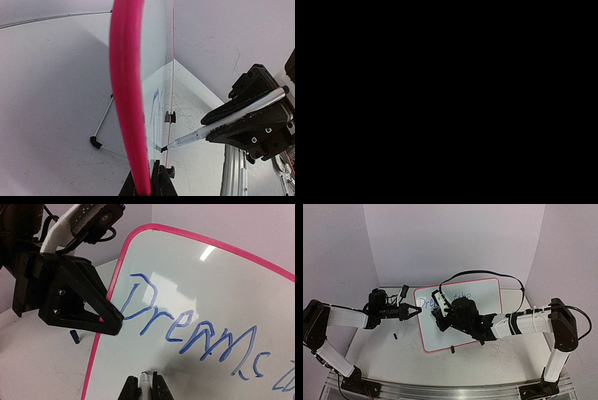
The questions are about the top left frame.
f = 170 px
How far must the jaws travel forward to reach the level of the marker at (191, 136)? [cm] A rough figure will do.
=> ~4 cm
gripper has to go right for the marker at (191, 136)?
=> yes
